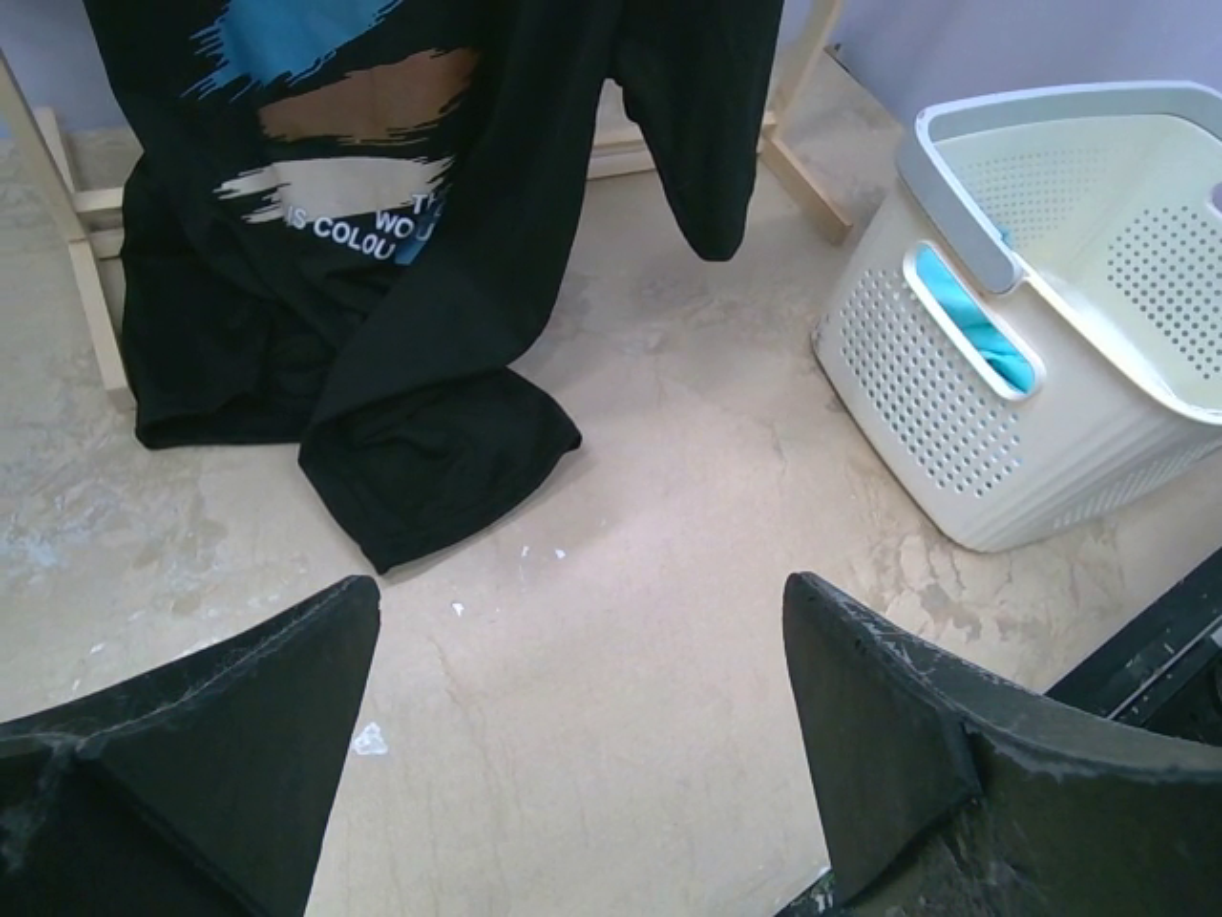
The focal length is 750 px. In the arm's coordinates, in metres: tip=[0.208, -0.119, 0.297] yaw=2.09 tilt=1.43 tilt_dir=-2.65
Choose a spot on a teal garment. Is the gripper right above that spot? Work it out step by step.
Teal garment: pixel (936, 276)
Going straight down, the gripper lands at: (480, 819)
Error right in the image ≈ 0.249 m
Error up in the image ≈ 0.305 m
Image right, in the arm's axes = (cos(yaw), sin(yaw)) = (cos(2.09), sin(2.09)) = (-0.496, 0.868)
Image up, in the arm's axes = (-sin(yaw), cos(yaw)) = (-0.868, -0.496)
Move = error right × image right + error up × image up = 0.249 × (-0.496, 0.868) + 0.305 × (-0.868, -0.496) = (-0.388, 0.065) m
Target = tip + move = (0.208, -0.119) + (-0.388, 0.065) = (-0.180, -0.054) m
Length of the move = √((-0.388)² + 0.065²) = 0.393 m
Lined up (within 0.02 m)? 0.393 ≥ 0.02, so no
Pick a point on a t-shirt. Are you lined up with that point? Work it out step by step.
T-shirt: pixel (354, 191)
Going straight down, the gripper lands at: (480, 819)
Error right in the image ≈ -0.119 m
Error up in the image ≈ 0.332 m
Image right, in the arm's axes = (cos(yaw), sin(yaw)) = (cos(2.09), sin(2.09)) = (-0.496, 0.868)
Image up, in the arm's axes = (-sin(yaw), cos(yaw)) = (-0.868, -0.496)
Move = error right × image right + error up × image up = -0.119 × (-0.496, 0.868) + 0.332 × (-0.868, -0.496) = (-0.229, -0.268) m
Target = tip + move = (0.208, -0.119) + (-0.229, -0.268) = (-0.021, -0.387) m
Length of the move = √((-0.229)² + (-0.268)²) = 0.353 m
Lined up (within 0.02 m)? 0.353 ≥ 0.02, so no
